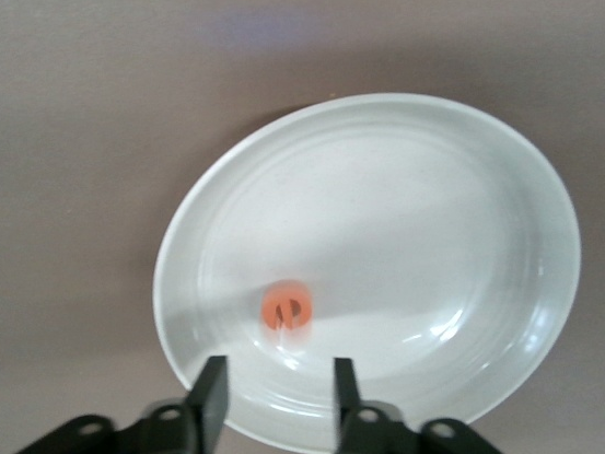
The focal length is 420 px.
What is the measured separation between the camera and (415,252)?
0.686 feet

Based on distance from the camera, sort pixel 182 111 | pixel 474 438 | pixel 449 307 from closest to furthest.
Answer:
pixel 474 438 < pixel 182 111 < pixel 449 307

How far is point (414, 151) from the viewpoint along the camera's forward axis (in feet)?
0.602

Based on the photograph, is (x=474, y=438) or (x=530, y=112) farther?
(x=530, y=112)

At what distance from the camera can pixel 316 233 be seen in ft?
0.663

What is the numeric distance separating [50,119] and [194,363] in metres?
0.128

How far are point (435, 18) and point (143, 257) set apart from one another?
0.170 m

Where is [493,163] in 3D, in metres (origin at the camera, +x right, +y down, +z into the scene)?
(0.083, -0.027, 0.180)

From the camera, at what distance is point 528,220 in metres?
0.193

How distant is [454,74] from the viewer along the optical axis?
0.179 metres

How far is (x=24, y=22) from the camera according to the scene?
0.163m

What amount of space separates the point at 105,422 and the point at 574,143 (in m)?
0.219

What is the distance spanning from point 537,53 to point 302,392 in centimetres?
20.5

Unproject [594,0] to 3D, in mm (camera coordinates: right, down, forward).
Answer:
(120, -93, 170)

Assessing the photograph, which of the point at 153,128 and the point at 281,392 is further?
the point at 281,392

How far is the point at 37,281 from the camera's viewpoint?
0.690 ft

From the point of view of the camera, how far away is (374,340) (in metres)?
0.231

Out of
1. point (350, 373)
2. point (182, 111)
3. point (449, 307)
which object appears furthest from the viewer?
point (449, 307)

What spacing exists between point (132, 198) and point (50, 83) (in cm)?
5.6

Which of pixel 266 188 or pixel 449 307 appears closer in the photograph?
pixel 266 188

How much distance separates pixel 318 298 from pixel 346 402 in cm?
9.3

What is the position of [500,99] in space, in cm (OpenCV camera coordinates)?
(8.8, -5.7, 18.5)

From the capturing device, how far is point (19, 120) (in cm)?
17.8
